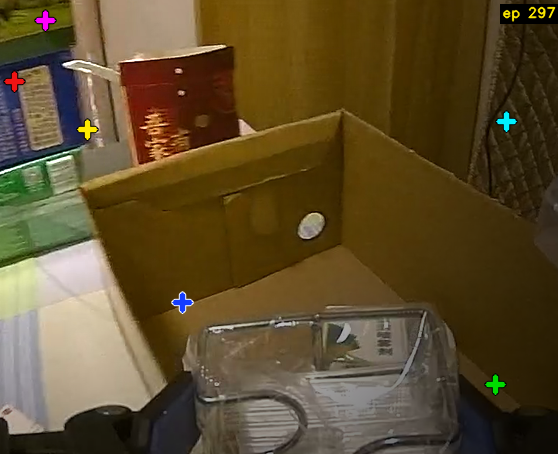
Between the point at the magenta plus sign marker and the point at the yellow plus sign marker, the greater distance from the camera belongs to the point at the yellow plus sign marker.
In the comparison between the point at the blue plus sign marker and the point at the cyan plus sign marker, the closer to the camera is the point at the blue plus sign marker.
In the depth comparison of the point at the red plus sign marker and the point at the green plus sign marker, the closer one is the point at the green plus sign marker.
